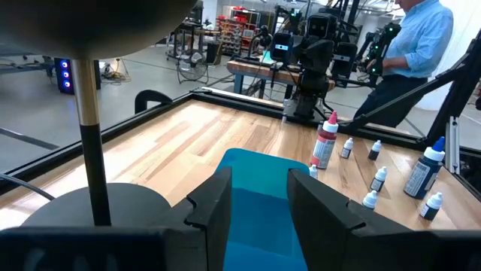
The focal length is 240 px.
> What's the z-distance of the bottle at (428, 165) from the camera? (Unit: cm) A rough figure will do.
The bottle at (428, 165) sits about 43 cm away.
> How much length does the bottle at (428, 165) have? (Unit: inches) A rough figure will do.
I'd put the bottle at (428, 165) at 5 in.
